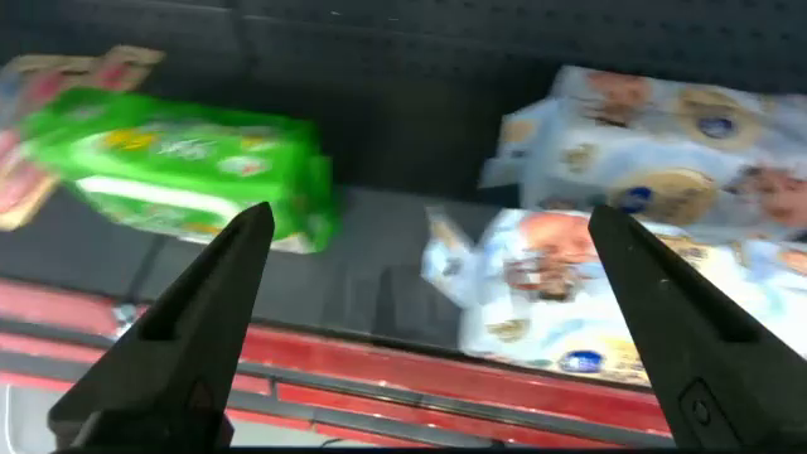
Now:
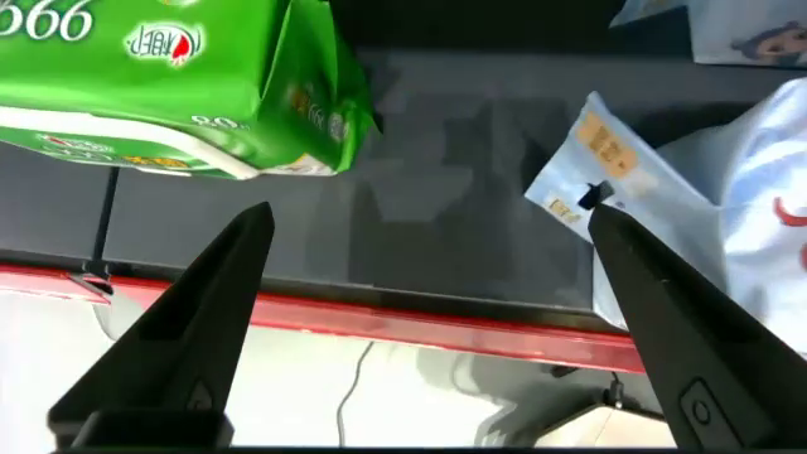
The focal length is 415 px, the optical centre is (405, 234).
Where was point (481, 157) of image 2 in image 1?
[400, 251]
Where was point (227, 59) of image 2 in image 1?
[272, 175]
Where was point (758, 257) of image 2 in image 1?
[495, 275]
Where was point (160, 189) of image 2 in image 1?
[189, 254]
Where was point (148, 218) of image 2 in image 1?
[176, 271]
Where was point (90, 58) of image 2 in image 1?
[199, 168]
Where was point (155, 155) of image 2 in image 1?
[208, 223]
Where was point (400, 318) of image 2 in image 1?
[339, 347]
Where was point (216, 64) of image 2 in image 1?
[265, 177]
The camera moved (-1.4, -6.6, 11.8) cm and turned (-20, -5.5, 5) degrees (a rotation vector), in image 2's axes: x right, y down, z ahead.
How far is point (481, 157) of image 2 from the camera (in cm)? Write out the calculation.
In image 1: (400, 251)
Lens distortion: small
With the camera's turn undone = (400, 251) rotated by (20, 5.5, -5) degrees = (436, 100)
Disparity in y = 100 - 157 = -57 px
Pixels from centre = 100 - 234 = -134 px
Depth = (focal length × move down - pixels from centre × move ahead) / disparity = (415 × (-6.6) - (-134) × 11.8) / (-57) = (-2739 - (-1581.2)) / (-57) = -1157.8 / (-57) = 20.3 cm
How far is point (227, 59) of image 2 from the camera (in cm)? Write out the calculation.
In image 1: (272, 175)
Lens distortion: small
With the camera's turn undone = (272, 175) rotated by (20, 5.5, -5) degrees = (291, 29)
Disparity in x = 291 - 227 = 64 px
Pixels from centre = 291 - 405 = -114 px
Depth = (focal length × move right - pixels from centre × move ahead) / disparity = (415 × (-1.4) - (-114) × 11.8) / 64 = (-581 - (-1345.2)) / 64 = 764.2 / 64 = 11.9 cm
